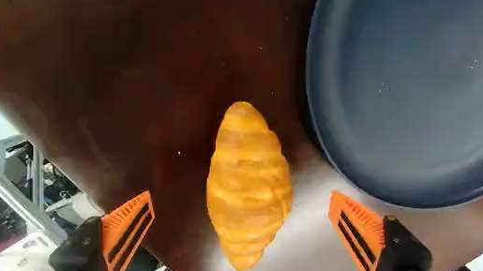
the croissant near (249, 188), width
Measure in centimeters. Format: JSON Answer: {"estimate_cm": 6.4}
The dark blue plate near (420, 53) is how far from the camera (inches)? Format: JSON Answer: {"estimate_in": 6.9}
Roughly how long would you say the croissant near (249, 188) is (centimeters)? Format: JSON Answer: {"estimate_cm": 13.8}
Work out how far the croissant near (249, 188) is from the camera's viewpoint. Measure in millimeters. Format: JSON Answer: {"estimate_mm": 156}
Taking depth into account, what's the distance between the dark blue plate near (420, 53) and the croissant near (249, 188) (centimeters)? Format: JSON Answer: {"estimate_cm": 17.5}
